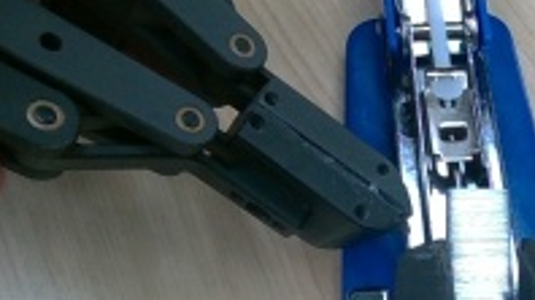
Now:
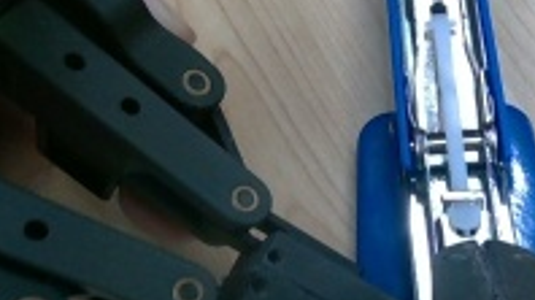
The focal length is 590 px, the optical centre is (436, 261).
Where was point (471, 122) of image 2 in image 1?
[454, 15]
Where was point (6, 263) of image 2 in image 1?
[24, 68]
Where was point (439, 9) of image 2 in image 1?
out of view
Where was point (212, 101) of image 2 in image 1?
out of view
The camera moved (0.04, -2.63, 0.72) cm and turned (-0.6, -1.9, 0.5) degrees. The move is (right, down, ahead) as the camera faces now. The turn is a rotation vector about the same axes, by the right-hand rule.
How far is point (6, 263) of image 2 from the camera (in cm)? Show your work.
In image 1: (24, 68)
Lens distortion: too large to triangulate
Depth ≈ 7.2 cm
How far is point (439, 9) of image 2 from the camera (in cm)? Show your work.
In image 1: out of view, so can't triangulate
Depth ≈ 14.7 cm
